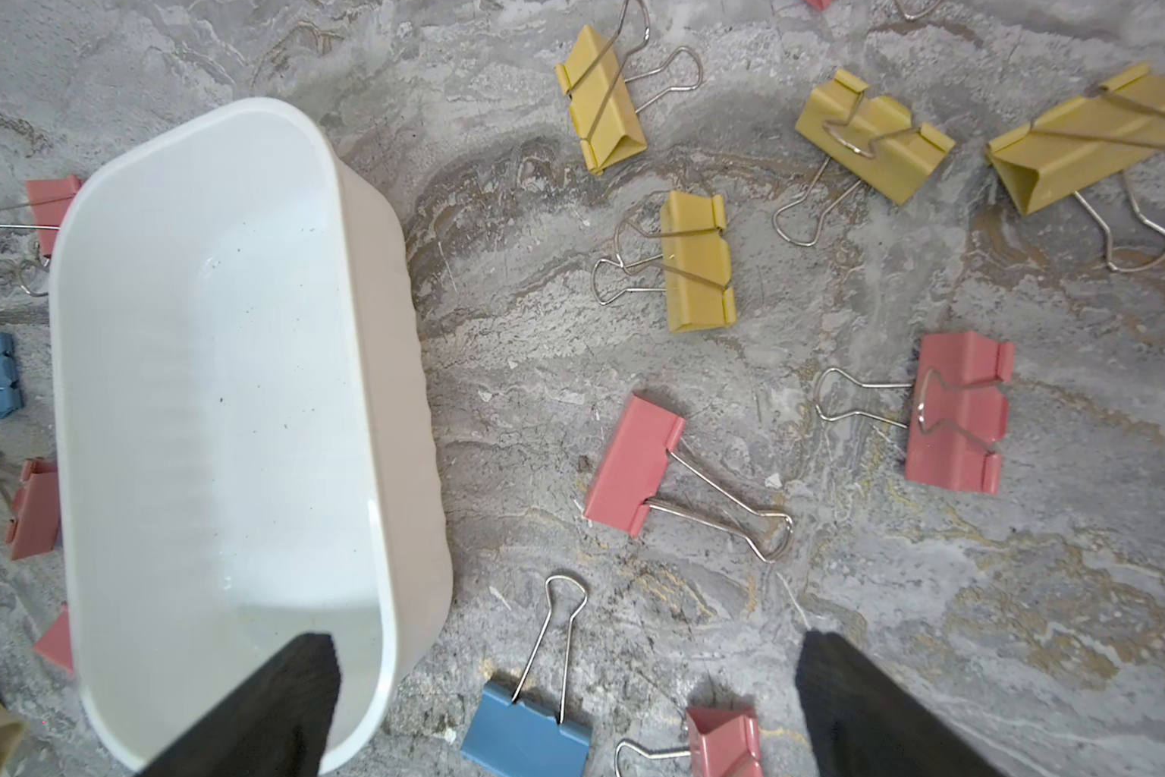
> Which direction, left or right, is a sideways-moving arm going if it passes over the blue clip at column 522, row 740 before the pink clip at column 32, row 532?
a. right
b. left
b
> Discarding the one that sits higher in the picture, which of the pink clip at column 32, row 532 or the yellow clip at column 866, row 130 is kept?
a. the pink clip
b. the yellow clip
a
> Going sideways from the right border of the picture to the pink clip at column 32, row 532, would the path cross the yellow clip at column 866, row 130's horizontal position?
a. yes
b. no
a
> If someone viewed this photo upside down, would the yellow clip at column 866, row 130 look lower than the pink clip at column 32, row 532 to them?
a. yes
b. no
a
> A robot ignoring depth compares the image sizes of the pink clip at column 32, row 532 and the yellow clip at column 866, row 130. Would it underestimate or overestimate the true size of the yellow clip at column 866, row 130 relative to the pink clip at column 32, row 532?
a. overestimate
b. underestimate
a
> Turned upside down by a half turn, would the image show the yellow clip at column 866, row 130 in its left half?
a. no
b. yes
b
